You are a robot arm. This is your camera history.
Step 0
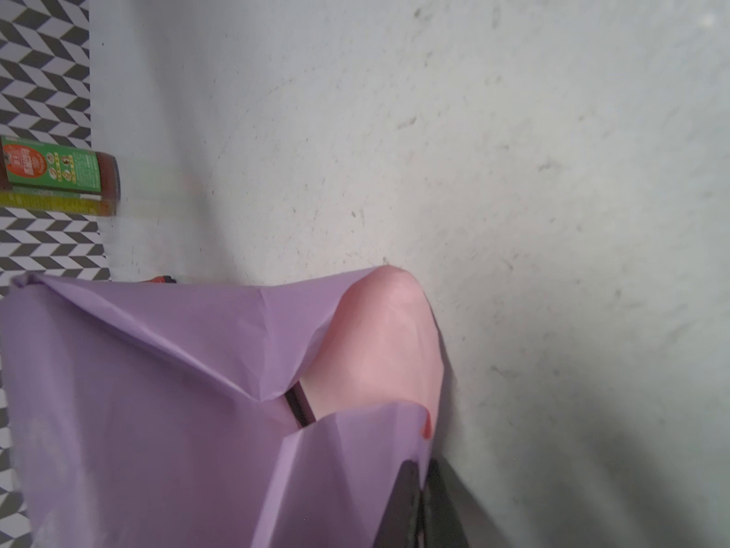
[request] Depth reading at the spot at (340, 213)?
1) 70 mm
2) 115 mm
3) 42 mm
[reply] 2
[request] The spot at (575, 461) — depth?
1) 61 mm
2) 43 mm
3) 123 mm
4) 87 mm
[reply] 1
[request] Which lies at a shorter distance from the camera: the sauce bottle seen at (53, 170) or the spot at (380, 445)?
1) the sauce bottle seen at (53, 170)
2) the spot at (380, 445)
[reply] 2
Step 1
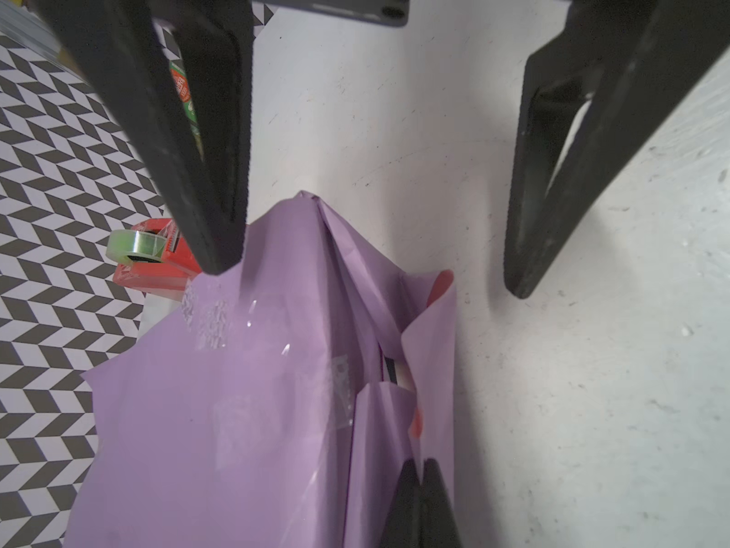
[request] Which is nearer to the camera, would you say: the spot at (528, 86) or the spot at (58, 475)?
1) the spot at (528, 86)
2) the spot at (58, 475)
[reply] 1
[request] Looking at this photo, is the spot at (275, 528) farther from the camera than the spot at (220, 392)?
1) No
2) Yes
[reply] 1
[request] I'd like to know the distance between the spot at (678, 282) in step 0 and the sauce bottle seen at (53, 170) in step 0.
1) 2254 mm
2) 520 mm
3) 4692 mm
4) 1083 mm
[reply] 2
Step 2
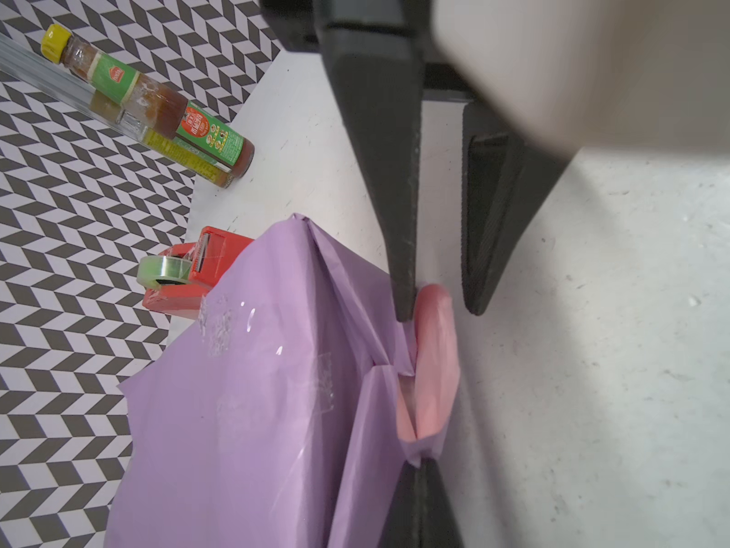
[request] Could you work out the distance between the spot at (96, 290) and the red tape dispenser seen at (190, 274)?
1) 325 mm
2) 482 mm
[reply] 1
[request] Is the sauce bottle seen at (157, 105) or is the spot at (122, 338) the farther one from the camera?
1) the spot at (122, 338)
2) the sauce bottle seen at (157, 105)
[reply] 1
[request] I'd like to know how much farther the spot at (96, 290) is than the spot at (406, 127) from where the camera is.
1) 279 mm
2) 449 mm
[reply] 2
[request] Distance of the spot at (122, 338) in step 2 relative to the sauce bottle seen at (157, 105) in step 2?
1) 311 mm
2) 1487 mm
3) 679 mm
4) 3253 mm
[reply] 1
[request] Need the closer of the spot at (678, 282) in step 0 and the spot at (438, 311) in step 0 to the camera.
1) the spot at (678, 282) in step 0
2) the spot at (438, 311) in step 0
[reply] 1
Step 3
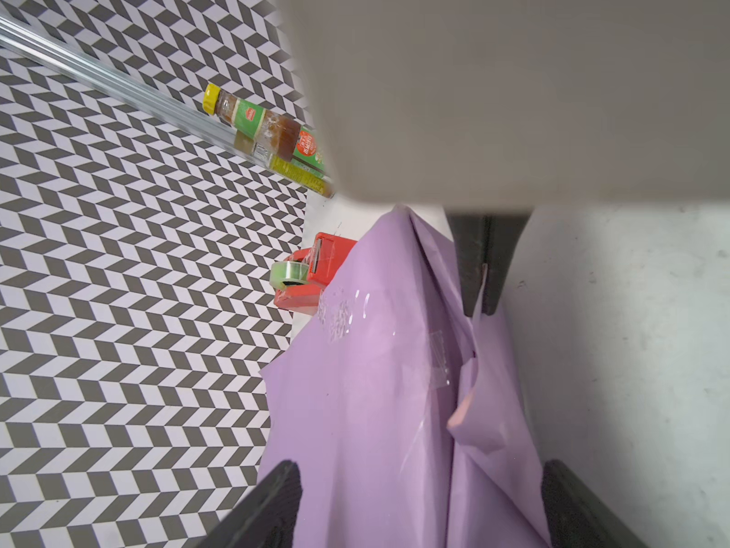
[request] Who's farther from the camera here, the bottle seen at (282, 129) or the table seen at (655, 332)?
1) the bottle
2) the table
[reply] 1
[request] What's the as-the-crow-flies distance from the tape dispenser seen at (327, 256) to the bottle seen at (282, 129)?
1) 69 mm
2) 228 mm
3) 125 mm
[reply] 2
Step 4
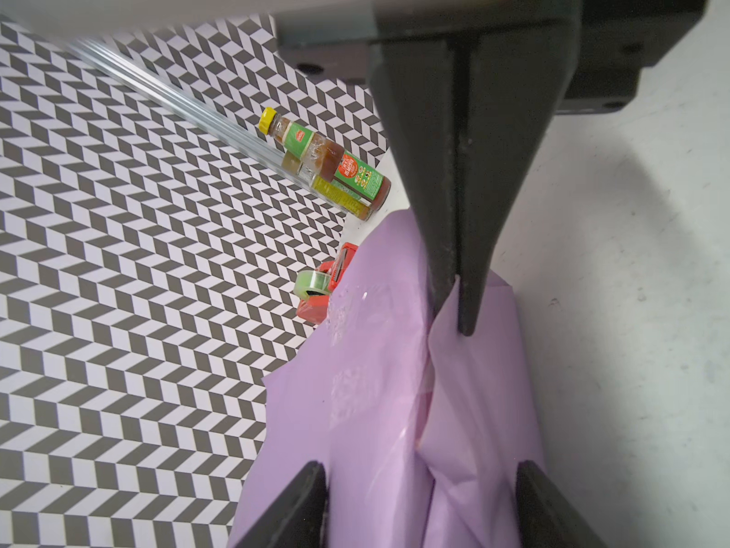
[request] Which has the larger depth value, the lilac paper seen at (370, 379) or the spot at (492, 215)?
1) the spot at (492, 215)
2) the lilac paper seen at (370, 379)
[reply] 2
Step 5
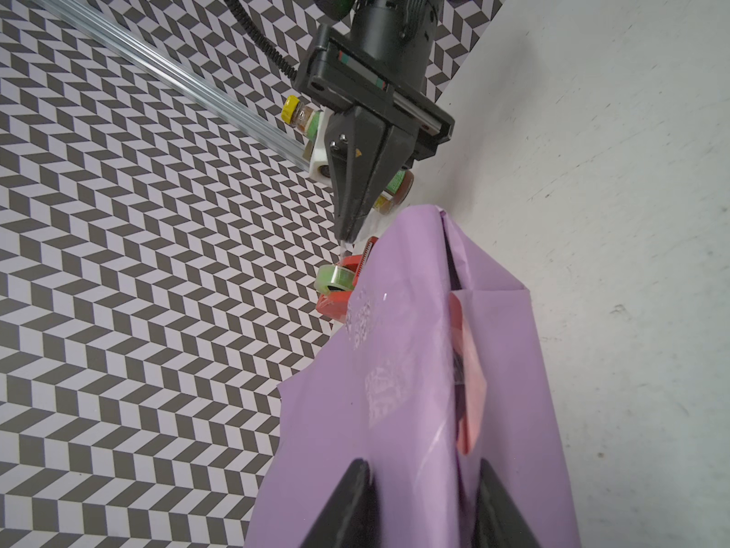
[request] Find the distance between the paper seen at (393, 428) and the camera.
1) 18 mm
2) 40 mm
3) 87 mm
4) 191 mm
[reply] 3
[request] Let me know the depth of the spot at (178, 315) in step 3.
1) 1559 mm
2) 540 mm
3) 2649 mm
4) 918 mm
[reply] 2
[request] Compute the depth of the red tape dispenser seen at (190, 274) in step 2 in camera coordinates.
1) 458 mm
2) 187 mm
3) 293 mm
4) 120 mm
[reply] 3
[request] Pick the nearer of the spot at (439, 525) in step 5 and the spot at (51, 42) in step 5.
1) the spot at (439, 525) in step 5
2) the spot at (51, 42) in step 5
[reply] 1
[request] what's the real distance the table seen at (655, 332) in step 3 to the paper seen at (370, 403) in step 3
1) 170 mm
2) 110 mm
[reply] 2
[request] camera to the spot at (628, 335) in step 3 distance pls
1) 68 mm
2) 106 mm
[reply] 2
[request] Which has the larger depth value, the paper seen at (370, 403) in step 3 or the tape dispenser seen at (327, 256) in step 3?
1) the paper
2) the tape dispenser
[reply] 2
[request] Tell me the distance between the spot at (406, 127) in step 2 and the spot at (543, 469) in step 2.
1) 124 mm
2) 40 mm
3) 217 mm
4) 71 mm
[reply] 1
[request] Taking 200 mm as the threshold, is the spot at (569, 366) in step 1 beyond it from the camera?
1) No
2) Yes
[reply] 1
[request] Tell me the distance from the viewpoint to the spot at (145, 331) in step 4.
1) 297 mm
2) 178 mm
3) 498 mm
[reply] 3
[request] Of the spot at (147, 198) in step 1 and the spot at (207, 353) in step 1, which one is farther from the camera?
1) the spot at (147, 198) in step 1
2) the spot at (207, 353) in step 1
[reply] 1
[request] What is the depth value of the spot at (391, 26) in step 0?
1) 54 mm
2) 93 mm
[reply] 2
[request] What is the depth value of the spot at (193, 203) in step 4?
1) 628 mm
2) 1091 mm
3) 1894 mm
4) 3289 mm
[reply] 1
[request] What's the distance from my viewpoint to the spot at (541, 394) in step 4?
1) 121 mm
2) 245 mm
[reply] 1
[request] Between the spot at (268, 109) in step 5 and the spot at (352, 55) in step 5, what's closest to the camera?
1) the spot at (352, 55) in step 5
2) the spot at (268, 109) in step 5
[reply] 1
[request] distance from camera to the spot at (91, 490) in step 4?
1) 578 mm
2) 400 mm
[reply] 2
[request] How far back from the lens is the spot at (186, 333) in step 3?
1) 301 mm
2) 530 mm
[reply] 2
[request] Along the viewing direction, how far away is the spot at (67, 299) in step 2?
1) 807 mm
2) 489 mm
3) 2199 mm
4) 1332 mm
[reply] 2
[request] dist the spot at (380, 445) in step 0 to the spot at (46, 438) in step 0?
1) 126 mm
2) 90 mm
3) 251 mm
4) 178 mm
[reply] 2
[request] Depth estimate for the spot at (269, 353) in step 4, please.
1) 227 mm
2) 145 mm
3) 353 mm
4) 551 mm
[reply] 4
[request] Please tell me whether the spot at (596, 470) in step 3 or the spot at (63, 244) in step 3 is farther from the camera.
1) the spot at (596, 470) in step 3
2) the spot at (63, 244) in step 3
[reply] 2
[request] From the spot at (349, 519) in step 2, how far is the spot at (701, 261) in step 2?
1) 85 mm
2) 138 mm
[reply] 2
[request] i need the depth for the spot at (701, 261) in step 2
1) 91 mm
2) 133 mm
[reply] 1
